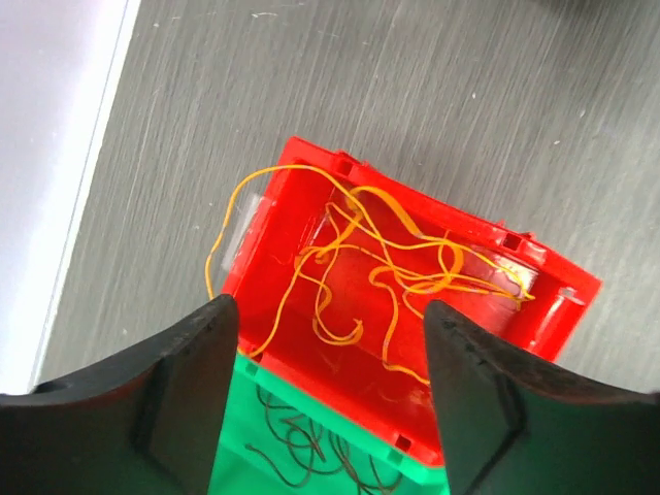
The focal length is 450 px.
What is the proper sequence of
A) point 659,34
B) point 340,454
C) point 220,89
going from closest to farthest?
point 659,34
point 340,454
point 220,89

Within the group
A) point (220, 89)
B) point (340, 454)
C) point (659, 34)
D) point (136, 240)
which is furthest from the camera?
point (136, 240)

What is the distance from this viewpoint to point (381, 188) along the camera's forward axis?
22.5 cm

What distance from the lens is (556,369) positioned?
83 millimetres

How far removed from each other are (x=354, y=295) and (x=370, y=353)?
0.040 metres

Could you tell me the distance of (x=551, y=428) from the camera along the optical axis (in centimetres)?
6.0

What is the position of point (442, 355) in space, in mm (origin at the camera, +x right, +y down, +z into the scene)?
(31, 29, 120)

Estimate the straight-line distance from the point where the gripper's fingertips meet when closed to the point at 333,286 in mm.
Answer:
156

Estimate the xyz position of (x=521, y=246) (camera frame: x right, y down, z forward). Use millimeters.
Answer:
(88, 0, 204)

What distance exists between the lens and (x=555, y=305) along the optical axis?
23.3 cm

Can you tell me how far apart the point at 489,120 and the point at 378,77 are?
77 mm

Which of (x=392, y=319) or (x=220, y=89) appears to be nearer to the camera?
(x=392, y=319)

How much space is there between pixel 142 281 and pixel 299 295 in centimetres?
13.8

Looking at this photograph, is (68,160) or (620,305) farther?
(68,160)

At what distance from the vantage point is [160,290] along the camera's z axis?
353mm

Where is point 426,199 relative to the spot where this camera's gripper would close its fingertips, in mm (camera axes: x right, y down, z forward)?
(48, -42, 71)

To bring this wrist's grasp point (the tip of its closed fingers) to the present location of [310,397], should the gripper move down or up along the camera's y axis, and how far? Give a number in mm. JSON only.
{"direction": "down", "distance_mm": 61}

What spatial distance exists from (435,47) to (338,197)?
0.114 m

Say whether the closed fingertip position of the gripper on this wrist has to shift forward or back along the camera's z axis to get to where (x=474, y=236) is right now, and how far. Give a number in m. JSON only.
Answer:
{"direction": "forward", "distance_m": 0.061}

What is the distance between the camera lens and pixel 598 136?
0.854 ft

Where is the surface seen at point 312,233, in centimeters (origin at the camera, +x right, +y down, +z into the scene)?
(-1.2, -1.0, 30.8)

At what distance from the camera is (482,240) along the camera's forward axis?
0.209 m

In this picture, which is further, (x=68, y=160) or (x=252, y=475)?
(x=68, y=160)

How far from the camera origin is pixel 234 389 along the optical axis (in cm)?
33.1

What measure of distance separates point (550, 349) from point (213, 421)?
0.620 feet

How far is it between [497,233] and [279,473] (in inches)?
9.29

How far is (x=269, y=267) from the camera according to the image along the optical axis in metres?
0.263
